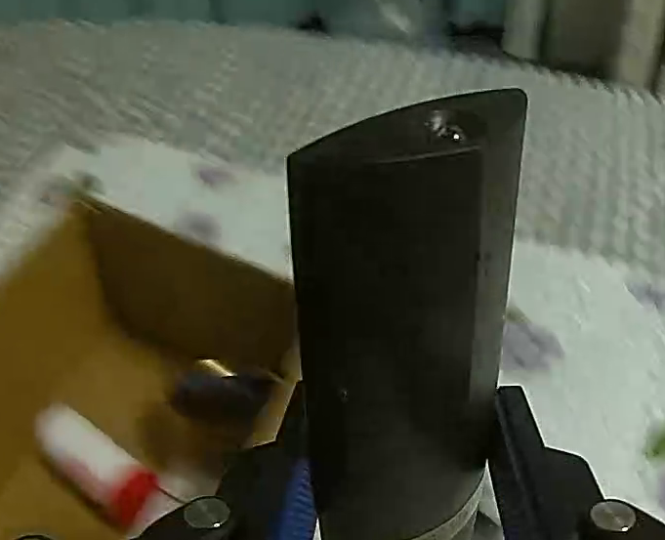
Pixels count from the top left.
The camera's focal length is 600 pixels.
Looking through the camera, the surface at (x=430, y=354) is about eighty-nine millimetres away.
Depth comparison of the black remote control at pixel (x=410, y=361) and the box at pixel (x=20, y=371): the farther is the box.
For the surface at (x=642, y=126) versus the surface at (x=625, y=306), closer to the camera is the surface at (x=625, y=306).
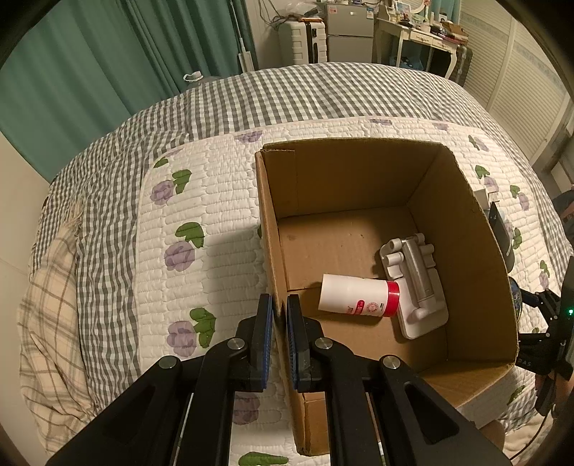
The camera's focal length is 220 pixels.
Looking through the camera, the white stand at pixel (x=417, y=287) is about one hundred ninety-two millimetres away.
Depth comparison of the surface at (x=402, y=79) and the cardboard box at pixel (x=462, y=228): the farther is the surface at (x=402, y=79).
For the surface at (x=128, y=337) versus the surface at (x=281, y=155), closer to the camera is the surface at (x=281, y=155).
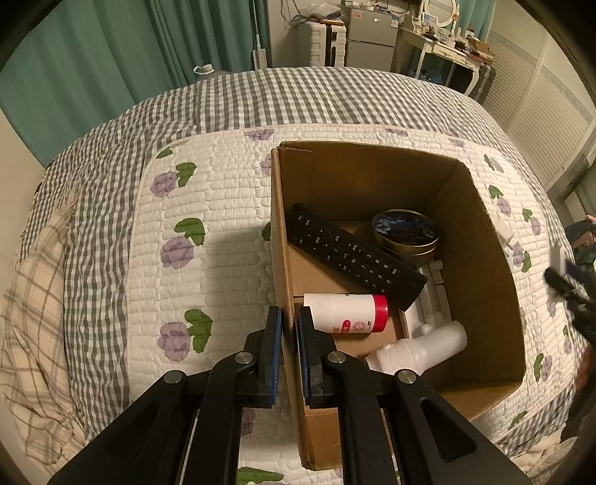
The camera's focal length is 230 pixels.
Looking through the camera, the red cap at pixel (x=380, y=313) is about one hundred eighty-two millimetres away.
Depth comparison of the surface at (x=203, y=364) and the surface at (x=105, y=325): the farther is the surface at (x=105, y=325).
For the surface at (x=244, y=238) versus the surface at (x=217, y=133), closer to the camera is the surface at (x=244, y=238).
